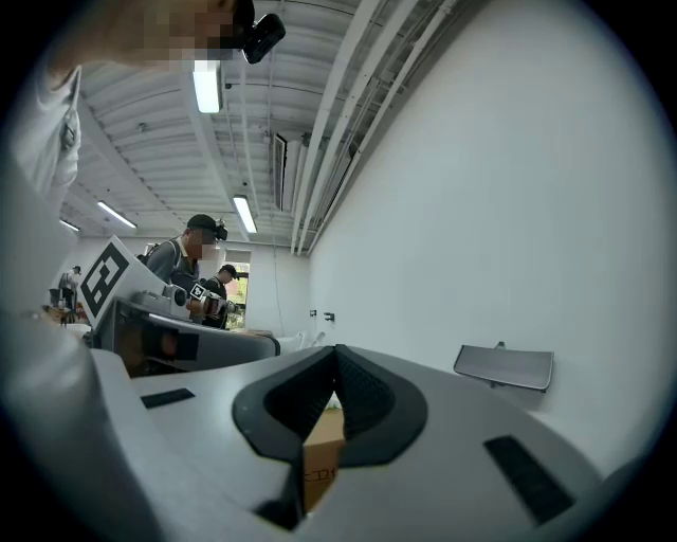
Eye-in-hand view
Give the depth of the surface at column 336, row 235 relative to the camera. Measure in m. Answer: 1.90 meters
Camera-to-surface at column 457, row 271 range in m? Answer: 0.51 meters
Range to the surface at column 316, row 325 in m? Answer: 2.56 meters
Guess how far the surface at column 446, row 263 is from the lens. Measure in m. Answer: 0.56 meters
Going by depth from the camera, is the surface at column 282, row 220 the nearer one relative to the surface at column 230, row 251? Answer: yes
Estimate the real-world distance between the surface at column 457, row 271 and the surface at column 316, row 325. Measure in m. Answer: 2.39 meters
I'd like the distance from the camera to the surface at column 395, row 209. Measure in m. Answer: 0.89 meters
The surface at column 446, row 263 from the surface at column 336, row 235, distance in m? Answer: 1.47 meters
